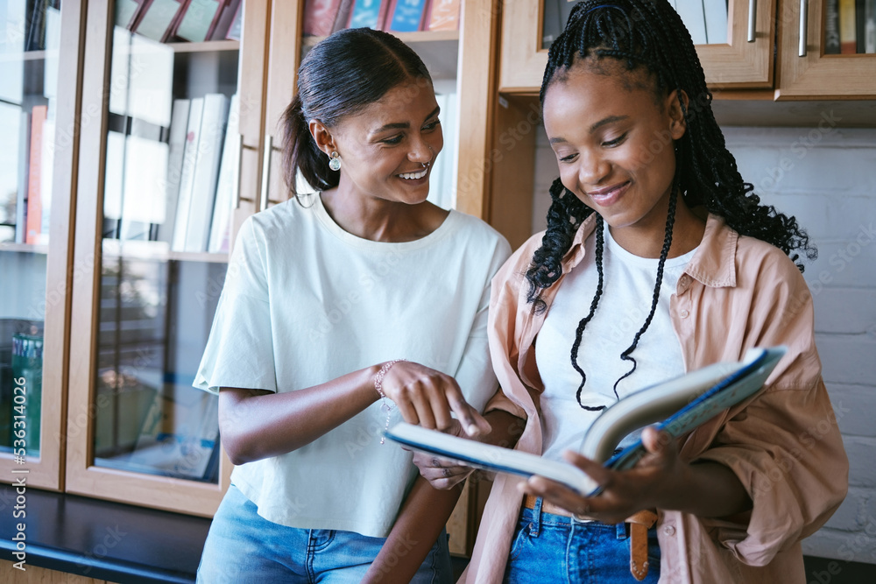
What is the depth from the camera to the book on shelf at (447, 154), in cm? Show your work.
Edges: (445, 94), (441, 207)
True size parallel to the image plane ≈ 24.0 cm
Size in pixels = √((445 - 441)² + (207 - 94)²) = 113 px
Focal length ≈ 660 px
Distance = focal length · true size / size in pixels = 660 · 24.0 / 113 = 140.2 cm
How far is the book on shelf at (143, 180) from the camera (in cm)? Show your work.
Edges: (147, 137), (141, 239)
True size parallel to the image plane ≈ 25.0 cm
Size in pixels = √((147 - 141)² + (239 - 137)²) = 102 px
Distance = focal length · true size / size in pixels = 660 · 25.0 / 102 = 161.8 cm
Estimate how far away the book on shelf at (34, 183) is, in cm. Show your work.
Edges: (38, 104), (32, 244)
True size parallel to the image plane ≈ 35.0 cm
Size in pixels = √((38 - 32)² + (244 - 104)²) = 140 px
Distance = focal length · true size / size in pixels = 660 · 35.0 / 140 = 165.0 cm
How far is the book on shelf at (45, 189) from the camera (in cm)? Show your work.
Edges: (49, 118), (43, 244)
True size parallel to the image plane ≈ 31.5 cm
Size in pixels = √((49 - 43)² + (244 - 118)²) = 126 px
Distance = focal length · true size / size in pixels = 660 · 31.5 / 126 = 165.0 cm
